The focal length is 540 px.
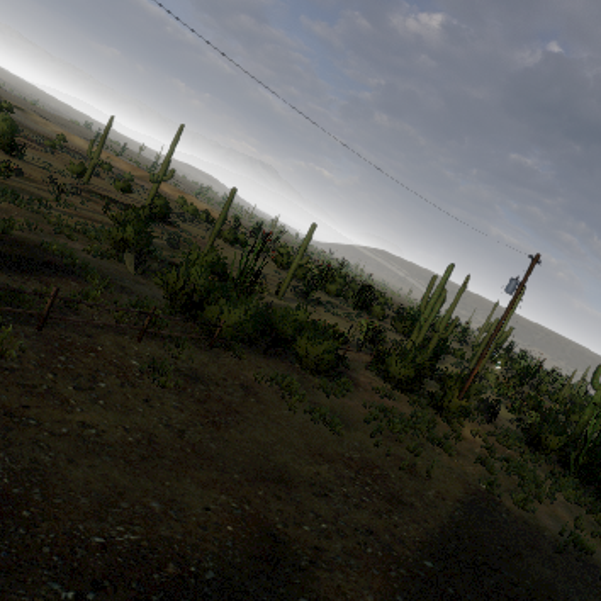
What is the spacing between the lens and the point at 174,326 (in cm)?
1683

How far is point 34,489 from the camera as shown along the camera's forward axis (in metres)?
6.93

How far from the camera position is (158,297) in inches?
789

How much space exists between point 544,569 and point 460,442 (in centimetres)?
873

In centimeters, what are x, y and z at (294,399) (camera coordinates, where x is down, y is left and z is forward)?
(268, 10, 1454)

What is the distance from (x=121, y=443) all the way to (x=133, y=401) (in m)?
1.87

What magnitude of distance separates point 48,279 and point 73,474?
997cm

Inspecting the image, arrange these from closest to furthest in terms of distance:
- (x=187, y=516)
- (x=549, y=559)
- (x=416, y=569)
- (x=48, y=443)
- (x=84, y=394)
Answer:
(x=187, y=516) → (x=48, y=443) → (x=416, y=569) → (x=84, y=394) → (x=549, y=559)

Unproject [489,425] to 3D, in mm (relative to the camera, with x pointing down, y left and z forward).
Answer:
(6335, -9622, 25989)

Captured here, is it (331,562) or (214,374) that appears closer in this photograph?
(331,562)

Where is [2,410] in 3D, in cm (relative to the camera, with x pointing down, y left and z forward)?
(164, 424, 857)

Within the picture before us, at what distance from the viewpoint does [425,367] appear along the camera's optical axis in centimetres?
2635

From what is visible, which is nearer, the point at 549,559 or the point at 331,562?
the point at 331,562

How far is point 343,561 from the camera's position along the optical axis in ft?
26.6

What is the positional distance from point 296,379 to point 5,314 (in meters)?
8.12

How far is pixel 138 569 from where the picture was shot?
20.2 feet

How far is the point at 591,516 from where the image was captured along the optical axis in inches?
726

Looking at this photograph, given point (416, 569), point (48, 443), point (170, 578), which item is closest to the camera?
point (170, 578)

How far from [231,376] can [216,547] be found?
7.90 metres

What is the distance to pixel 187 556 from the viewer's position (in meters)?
6.67

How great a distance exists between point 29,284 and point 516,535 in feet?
46.1

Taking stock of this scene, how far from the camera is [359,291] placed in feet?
192

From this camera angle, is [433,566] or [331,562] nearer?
[331,562]
